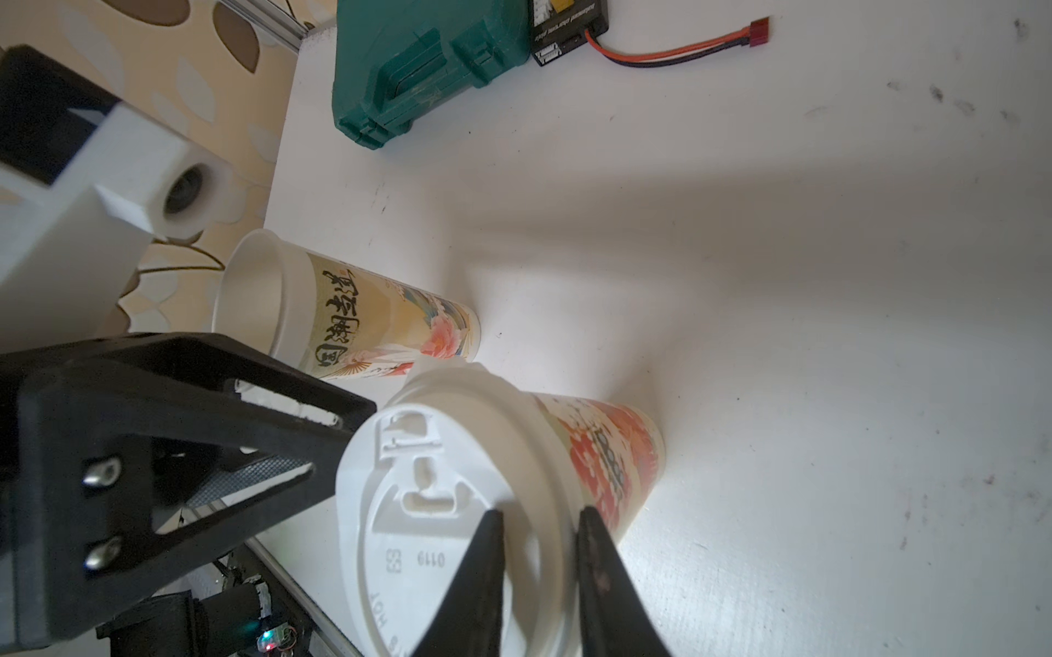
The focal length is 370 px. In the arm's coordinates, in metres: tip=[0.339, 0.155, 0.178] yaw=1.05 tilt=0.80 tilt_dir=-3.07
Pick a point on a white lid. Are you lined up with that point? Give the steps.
White lid: pixel (462, 450)
Spot straight below the gripper: (538, 530)
Gap right in the picture ≈ -0.024 m
Gap up in the picture ≈ 0.017 m
Picture right, in the arm's axes = (cos(yaw), sin(yaw)) = (cos(1.05), sin(1.05)) = (0.498, 0.867)
Picture up, in the arm's axes = (-sin(yaw), cos(yaw)) = (-0.867, 0.498)
Move = gap right × picture right + gap up × picture up = -0.024 × (0.498, 0.867) + 0.017 × (-0.867, 0.498) = (-0.027, -0.012) m
Target = tip + move = (0.339, 0.155) + (-0.027, -0.012) = (0.312, 0.143) m
Distance to move = √((-0.027)² + (-0.012)²) = 0.030 m
Lined up (within 0.02 m)? 0.030 ≥ 0.02, so no
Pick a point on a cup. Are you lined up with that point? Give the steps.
Cup: pixel (337, 320)
Spot straight below the gripper: (538, 530)
Gap right in the picture ≈ -0.157 m
Gap up in the picture ≈ 0.070 m
Picture right, in the arm's axes = (cos(yaw), sin(yaw)) = (cos(1.05), sin(1.05)) = (0.498, 0.867)
Picture up, in the arm's axes = (-sin(yaw), cos(yaw)) = (-0.867, 0.498)
Move = gap right × picture right + gap up × picture up = -0.157 × (0.498, 0.867) + 0.070 × (-0.867, 0.498) = (-0.139, -0.101) m
Target = tip + move = (0.339, 0.155) + (-0.139, -0.101) = (0.200, 0.054) m
Distance to move = √((-0.139)² + (-0.101)²) = 0.172 m
Lined up (within 0.02 m)? 0.172 ≥ 0.02, so no
